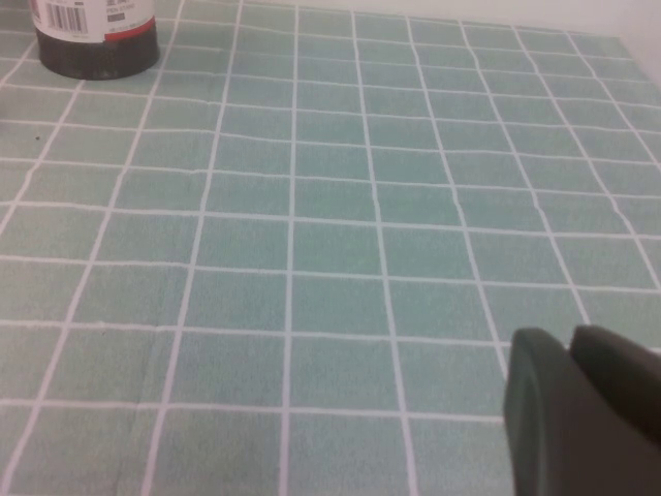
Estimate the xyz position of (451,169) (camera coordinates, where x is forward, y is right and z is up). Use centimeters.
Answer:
(37.3, 7.8, 5.1)

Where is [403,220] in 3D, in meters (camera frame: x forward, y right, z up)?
(0.333, 0.044, 0.018)

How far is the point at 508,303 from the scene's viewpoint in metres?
0.29

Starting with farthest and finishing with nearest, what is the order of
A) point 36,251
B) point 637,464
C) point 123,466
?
point 36,251 → point 123,466 → point 637,464

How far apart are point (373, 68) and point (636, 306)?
255 millimetres

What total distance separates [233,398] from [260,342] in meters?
0.03

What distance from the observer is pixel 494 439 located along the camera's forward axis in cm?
24.0

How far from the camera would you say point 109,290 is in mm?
274

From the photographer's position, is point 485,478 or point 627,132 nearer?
point 485,478

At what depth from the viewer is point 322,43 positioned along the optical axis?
1.585 ft

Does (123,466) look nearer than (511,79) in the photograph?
Yes

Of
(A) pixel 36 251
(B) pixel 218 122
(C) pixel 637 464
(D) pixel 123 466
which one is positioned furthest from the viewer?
(B) pixel 218 122

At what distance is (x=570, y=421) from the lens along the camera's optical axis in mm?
78

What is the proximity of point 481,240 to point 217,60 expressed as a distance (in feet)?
0.77

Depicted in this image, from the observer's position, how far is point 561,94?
46.6 centimetres

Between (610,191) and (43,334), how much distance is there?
0.32 m

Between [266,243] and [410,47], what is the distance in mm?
266

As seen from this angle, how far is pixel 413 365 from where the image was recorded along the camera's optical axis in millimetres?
262

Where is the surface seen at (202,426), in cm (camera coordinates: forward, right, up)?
(23.0, -4.4, -6.3)

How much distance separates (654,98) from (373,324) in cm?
34.8

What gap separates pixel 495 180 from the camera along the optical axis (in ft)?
1.22

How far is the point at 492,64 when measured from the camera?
49.0 centimetres

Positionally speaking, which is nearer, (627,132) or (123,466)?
(123,466)
